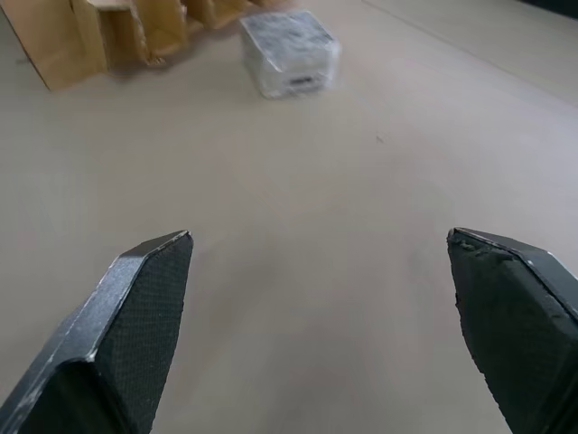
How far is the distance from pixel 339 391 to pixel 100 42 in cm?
17.0

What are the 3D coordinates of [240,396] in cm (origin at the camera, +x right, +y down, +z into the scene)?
(-1.1, 4.4, 8.7)

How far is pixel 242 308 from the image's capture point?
105mm

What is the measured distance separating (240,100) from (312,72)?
40mm

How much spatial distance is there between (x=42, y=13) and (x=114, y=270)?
14.8 cm

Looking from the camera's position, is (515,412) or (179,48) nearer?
(515,412)

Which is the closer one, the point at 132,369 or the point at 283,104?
the point at 132,369

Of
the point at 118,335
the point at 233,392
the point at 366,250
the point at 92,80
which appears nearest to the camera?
the point at 118,335

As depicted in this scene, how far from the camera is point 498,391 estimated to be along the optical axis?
7.3cm

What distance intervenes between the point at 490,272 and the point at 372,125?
11.1 centimetres

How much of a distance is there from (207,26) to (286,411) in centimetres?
19.7

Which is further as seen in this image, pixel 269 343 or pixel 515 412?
pixel 269 343

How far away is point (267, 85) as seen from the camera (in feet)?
0.588

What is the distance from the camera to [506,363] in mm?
71

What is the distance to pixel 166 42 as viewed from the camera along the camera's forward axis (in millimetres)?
181

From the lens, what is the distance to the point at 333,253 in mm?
123

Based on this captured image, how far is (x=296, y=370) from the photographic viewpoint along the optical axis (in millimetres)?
94

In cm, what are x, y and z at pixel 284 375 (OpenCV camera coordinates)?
(0.0, 4.1, 9.3)

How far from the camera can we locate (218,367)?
0.298 ft

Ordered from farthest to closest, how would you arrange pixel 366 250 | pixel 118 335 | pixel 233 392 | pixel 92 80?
pixel 92 80 > pixel 366 250 > pixel 233 392 > pixel 118 335

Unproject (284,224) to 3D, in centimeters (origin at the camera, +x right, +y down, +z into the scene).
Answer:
(-0.1, 0.3, 13.2)

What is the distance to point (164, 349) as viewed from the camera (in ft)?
0.254
